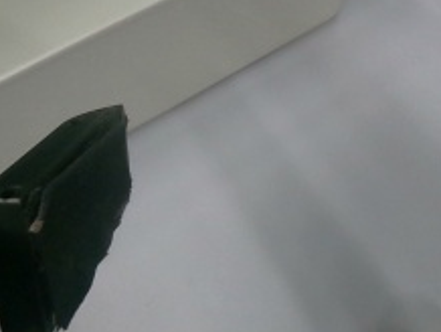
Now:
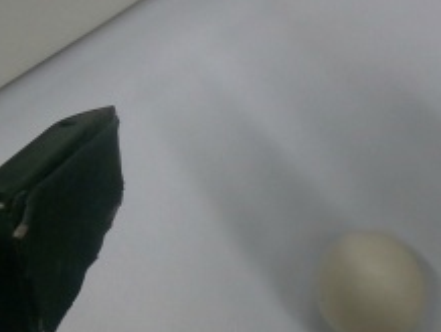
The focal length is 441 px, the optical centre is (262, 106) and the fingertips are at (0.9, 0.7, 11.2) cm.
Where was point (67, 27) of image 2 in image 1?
[166, 99]
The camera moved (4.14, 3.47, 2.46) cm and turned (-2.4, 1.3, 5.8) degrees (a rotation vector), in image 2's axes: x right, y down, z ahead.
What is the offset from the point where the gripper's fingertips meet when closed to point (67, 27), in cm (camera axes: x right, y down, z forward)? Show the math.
Same point in image 1: (166, 99)
Lens distortion: small
With the camera's turn undone = (166, 99) rotated by (2.4, -1.3, -5.8) degrees = (154, 91)
Shift in x = 154 - 67 = 87 px
Pixels from centre = 154 - 262 = -108 px
Depth = (focal length * move right - pixels from centre * move ahead) / shift = (441 * 4.14 - (-108) * 2.46) / 87 = (1825.74 - (-265.68)) / 87 = 2091.42 / 87 = 24.0 cm
Right of the camera = (x - centre x) * depth / focal length = (67 - 262) * 24.0 / 441 = -10.6 cm
Down from the camera = (y - centre y) * depth / focal length = (27 - 106) * 24.0 / 441 = -4.3 cm
Offset = (right, down, depth) - fingertips = (-10.6, -4.3, 24.0) - (0.9, 0.7, 11.2) = (-11.5, -5.0, 12.8) cm
If I closed now, would that point be between the fingertips? no
